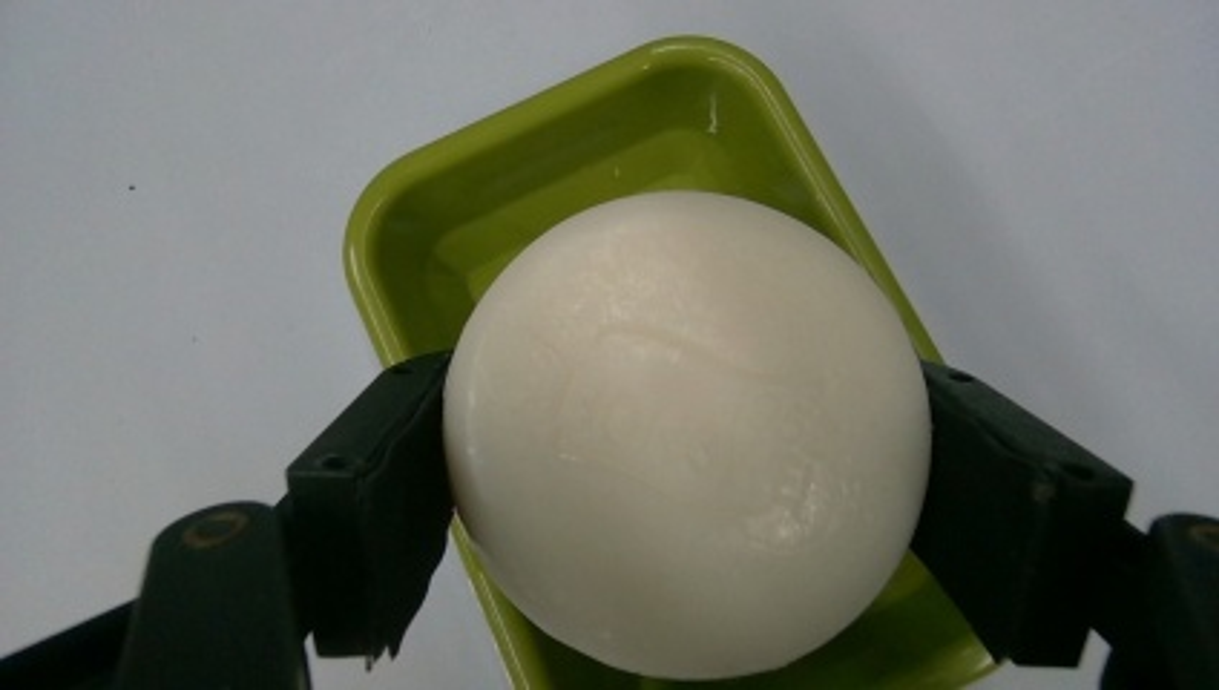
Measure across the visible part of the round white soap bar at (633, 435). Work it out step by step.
True span: about 5.7 cm
Edges: (447, 435), (927, 435)
Apparent span = 927 - 447 = 480 px
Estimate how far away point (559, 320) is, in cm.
7.2
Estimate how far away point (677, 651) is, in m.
0.067
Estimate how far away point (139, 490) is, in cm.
15.0
